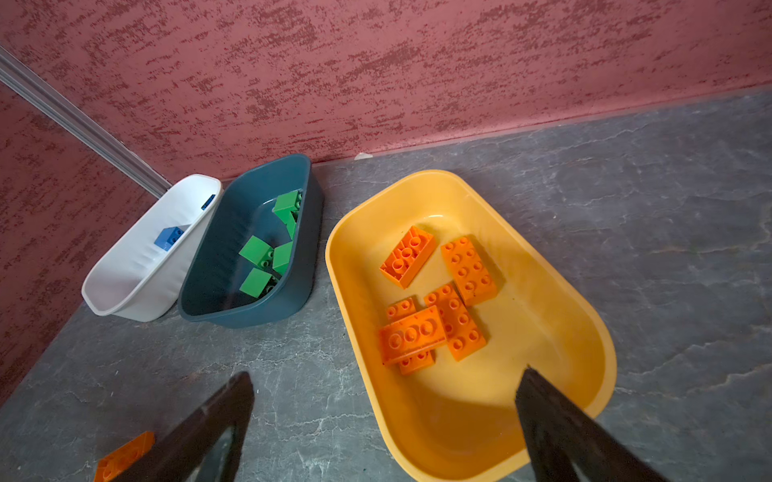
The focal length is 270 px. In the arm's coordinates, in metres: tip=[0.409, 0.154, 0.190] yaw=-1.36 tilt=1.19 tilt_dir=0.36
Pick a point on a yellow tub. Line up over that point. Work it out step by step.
Yellow tub: pixel (340, 271)
Going straight down, the gripper lands at: (455, 436)
Gap right in the image ≈ -0.087 m
Gap up in the image ≈ 0.133 m
Image right, in the arm's axes = (cos(yaw), sin(yaw)) = (cos(-1.36), sin(-1.36)) = (0.209, -0.978)
Image up, in the arm's axes = (-sin(yaw), cos(yaw)) = (0.978, 0.209)
Move = gap right × image right + gap up × image up = -0.087 × (0.209, -0.978) + 0.133 × (0.978, 0.209) = (0.112, 0.113) m
Target = tip + move = (0.409, 0.154) + (0.112, 0.113) = (0.521, 0.267) m
Distance to move = √(0.112² + 0.113²) = 0.159 m
Lined up before moving (within 0.02 m)? 0.159 ≥ 0.02, so no
